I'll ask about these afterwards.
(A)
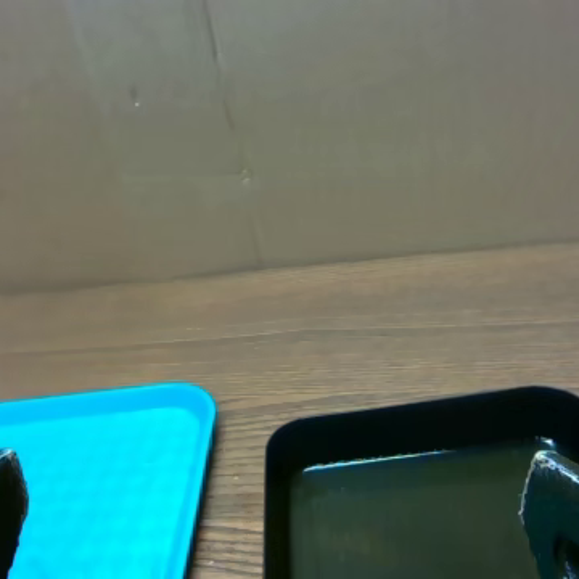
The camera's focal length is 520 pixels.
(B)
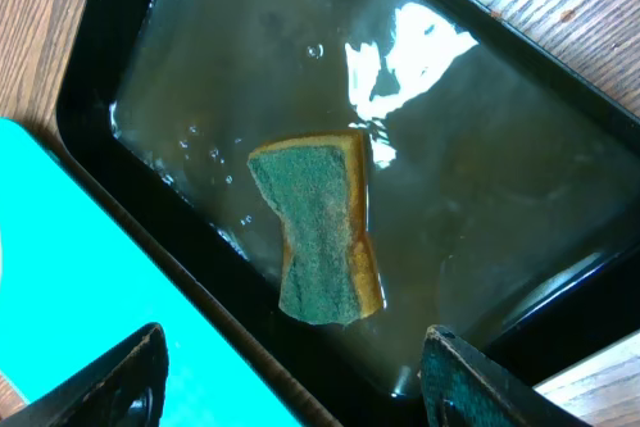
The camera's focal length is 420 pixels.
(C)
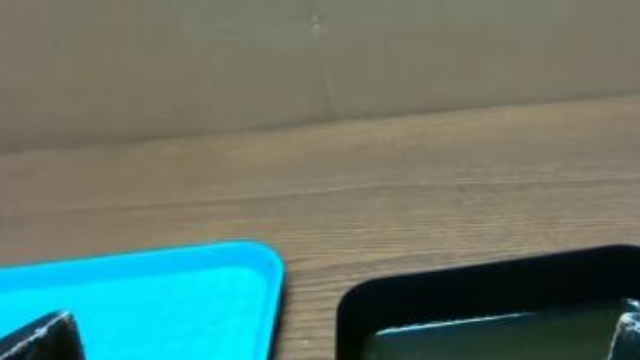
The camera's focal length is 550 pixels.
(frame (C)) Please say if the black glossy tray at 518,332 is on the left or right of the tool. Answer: Right.
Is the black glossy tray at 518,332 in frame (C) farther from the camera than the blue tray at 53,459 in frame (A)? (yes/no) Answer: No.
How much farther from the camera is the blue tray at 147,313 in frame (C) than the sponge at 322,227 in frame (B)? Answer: 7.6 inches.
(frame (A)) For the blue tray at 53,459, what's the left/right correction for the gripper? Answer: 6.6 inches left.
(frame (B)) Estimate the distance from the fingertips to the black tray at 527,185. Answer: 5.3 inches.
